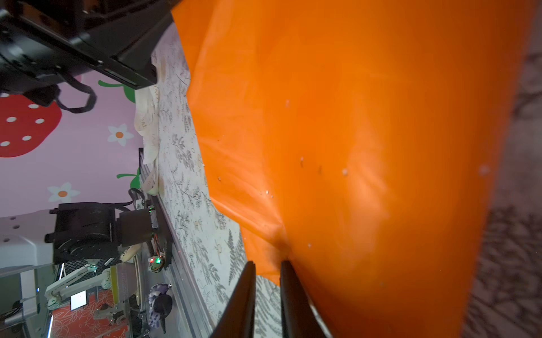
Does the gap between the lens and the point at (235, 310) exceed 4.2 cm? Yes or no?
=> Yes
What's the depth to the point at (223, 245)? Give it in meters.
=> 0.175 m, roughly.
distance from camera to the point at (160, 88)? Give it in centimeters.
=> About 34.3 cm.
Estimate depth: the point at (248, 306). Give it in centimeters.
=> 6.9 cm from the camera.
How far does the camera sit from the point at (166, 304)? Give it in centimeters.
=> Roughly 31.8 cm from the viewpoint.
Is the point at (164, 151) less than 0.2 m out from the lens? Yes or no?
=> No
